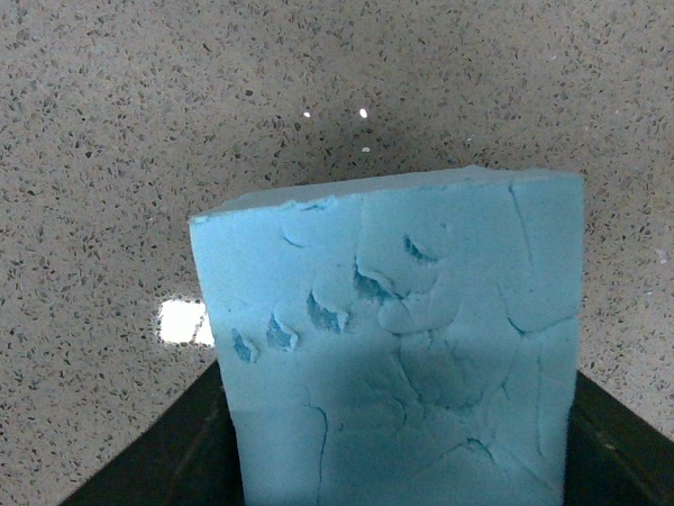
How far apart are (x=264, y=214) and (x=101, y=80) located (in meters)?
0.158

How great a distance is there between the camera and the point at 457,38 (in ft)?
0.641

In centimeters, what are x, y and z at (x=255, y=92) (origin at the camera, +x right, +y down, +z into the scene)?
(-3.4, -6.8, 19.0)

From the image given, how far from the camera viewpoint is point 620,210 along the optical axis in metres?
0.207

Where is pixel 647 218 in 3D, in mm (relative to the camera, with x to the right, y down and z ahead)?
(147, -16, 209)

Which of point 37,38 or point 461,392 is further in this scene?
point 37,38

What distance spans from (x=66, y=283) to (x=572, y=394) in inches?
7.53

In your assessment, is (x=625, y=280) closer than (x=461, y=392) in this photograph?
No

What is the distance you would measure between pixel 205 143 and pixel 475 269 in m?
0.152

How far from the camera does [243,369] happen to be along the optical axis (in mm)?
71

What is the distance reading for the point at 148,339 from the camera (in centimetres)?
19.3

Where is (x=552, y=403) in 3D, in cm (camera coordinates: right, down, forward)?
(3.5, 2.4, 7.1)

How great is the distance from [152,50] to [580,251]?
0.599 feet

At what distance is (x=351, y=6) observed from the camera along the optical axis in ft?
0.626

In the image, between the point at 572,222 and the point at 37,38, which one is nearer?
the point at 572,222

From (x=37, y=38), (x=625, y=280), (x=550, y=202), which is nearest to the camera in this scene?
(x=550, y=202)

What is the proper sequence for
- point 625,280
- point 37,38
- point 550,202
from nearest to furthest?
point 550,202 → point 37,38 → point 625,280

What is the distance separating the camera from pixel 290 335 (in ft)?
0.226

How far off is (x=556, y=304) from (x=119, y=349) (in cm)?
18.0

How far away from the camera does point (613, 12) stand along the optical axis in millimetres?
202

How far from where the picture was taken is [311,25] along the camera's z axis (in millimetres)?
190

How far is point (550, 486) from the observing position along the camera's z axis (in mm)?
75

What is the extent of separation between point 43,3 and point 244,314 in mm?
186
